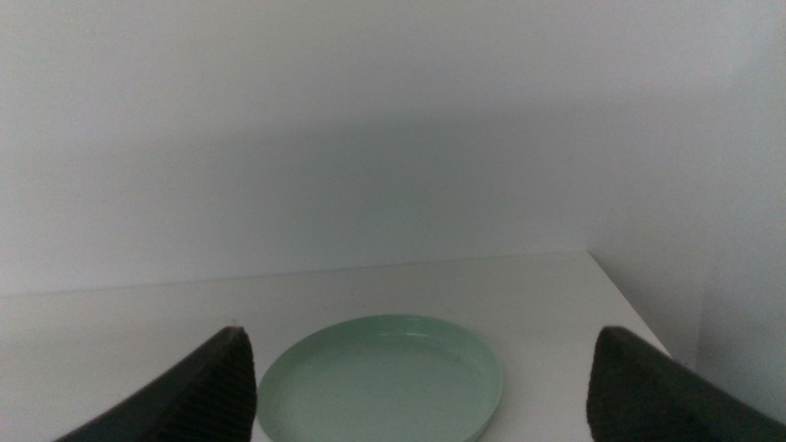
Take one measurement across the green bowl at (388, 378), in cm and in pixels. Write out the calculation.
Actual size ≈ 19.2 cm
Edge pixels: (263, 378), (501, 378)
Size in the image = 501 - 263 = 238 px
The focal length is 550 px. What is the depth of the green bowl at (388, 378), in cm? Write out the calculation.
Distance from the camera = focal length · actual size / size in the image = 550 · 19.2 / 238 = 44.4 cm
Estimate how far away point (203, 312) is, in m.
0.594
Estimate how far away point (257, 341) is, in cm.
53.3
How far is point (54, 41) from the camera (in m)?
0.590
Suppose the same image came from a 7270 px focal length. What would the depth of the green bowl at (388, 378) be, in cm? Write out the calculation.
Distance from the camera = focal length · actual size / size in the image = 7270 · 19.2 / 238 = 586.5 cm
